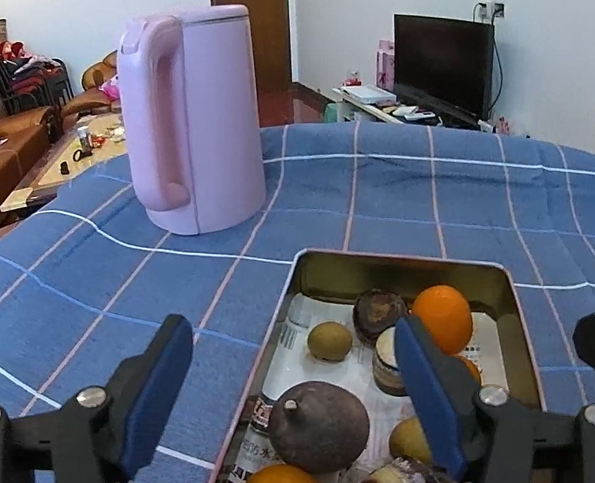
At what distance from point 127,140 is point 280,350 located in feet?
0.622

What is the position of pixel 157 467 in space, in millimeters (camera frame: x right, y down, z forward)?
(-74, 122, 168)

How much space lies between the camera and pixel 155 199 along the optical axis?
0.287 meters

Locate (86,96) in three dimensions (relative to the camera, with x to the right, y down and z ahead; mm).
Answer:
(-1891, -1283, 2845)

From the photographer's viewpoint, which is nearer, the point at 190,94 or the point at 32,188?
the point at 190,94

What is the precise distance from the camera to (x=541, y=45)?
3.799 feet

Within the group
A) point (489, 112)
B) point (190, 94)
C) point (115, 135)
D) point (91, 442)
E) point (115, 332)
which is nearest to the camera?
point (91, 442)

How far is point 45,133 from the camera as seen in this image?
2.539m

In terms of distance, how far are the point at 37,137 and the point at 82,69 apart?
4.576ft

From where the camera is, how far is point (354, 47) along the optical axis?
2718 mm

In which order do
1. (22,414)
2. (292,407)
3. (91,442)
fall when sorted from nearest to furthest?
(91,442)
(292,407)
(22,414)

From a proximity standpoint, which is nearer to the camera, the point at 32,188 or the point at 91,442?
the point at 91,442

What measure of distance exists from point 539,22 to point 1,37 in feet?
15.164

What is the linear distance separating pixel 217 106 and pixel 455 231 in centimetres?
25.3

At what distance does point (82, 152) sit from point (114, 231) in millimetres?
1490

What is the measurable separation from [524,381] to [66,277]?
35.0 cm

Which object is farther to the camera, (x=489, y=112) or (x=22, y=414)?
(x=489, y=112)

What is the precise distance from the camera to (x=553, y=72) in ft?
3.772

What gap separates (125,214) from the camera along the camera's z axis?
14.91 inches

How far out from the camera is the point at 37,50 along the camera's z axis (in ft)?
9.724

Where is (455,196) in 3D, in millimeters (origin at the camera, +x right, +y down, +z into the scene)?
(172, -48, 389)

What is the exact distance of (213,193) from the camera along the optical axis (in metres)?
0.353

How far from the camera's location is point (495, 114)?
1531 mm
